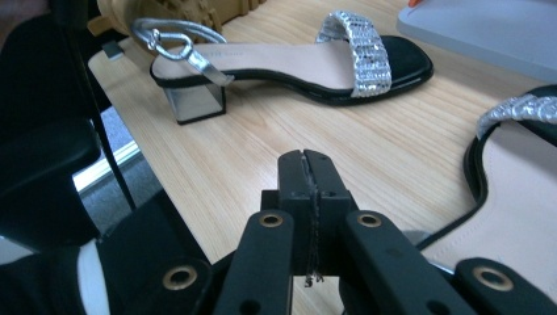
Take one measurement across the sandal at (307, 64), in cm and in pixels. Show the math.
Real size ≈ 23.7 cm
Opposite edges: (152, 71), (429, 60)
Size in pixels = √((429 - 152)² + (71 - 60)²) = 277 px
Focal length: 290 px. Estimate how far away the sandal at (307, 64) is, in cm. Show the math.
Depth = focal length × real size / size in pixels = 290 × 23.7 / 277 = 24.8 cm
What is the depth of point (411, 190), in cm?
19.1
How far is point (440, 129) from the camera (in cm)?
21.7
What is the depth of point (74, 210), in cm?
36.4
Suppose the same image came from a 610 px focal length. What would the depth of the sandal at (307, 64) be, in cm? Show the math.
Depth = focal length × real size / size in pixels = 610 × 23.7 / 277 = 52.2 cm
